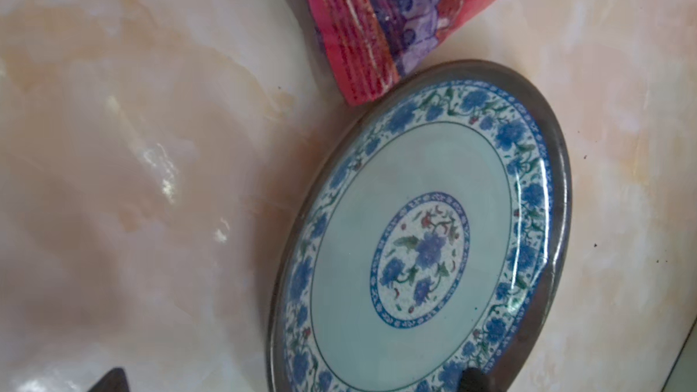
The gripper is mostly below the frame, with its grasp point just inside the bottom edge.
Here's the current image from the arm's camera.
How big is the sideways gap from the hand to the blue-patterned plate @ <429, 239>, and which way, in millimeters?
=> 57 millimeters to the right to line up with the blue-patterned plate @ <429, 239>.
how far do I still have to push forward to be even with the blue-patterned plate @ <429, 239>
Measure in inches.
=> I'd say 2.7 inches.
